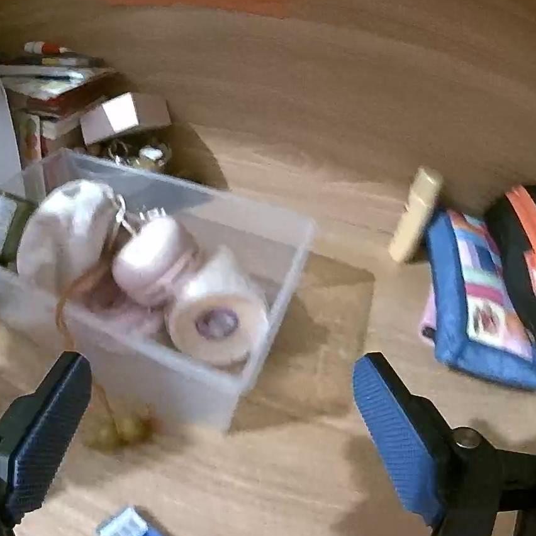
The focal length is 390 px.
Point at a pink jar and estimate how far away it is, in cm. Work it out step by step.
Location: (150, 255)
Edges: (126, 293), (184, 228)
Span in pixels = sqrt((184 - 126)**2 + (293 - 228)**2) = 87 px
Actual span ~ 5.7 cm
Distance = focal length * actual span / span in pixels = 390 * 5.7 / 87 = 25.6 cm
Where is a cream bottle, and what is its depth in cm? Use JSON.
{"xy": [416, 217], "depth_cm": 33.7}
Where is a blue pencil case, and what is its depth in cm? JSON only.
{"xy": [479, 306], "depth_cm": 24.6}
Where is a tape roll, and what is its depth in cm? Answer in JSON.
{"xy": [216, 321], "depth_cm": 25.2}
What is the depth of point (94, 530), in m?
0.173
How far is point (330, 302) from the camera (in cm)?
32.9
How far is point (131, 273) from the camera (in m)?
0.245
